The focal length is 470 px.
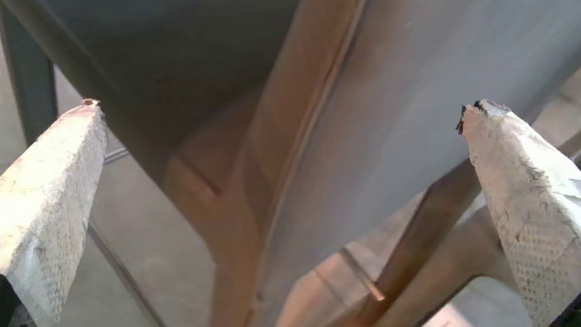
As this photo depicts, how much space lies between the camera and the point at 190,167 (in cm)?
28.1

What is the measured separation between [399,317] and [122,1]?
731mm

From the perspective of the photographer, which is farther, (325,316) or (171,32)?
(325,316)

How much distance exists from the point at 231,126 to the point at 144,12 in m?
0.139

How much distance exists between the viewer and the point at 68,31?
33.6 centimetres

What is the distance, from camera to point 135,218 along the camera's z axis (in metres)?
0.880

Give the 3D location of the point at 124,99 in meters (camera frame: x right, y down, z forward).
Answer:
(-0.112, -0.043, 0.306)

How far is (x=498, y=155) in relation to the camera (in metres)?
0.133

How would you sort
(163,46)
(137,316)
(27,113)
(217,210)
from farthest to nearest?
(137,316)
(27,113)
(163,46)
(217,210)

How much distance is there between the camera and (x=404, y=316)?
88.3cm

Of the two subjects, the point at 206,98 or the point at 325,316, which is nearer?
the point at 206,98

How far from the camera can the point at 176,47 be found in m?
0.351

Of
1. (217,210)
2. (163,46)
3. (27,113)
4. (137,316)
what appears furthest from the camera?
(137,316)

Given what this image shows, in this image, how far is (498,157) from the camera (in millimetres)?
132

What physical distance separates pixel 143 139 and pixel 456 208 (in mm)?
393

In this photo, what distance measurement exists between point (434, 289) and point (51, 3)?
829 millimetres

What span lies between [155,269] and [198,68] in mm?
571

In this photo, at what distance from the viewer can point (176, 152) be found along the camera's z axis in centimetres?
28.7

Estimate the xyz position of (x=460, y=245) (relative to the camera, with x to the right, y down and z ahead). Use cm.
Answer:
(34.8, 16.9, 102.2)

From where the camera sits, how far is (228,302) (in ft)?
0.991

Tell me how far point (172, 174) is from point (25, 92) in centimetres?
30.7

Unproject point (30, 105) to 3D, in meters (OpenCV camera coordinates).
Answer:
(-0.292, -0.065, 0.498)

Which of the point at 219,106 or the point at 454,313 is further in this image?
the point at 454,313
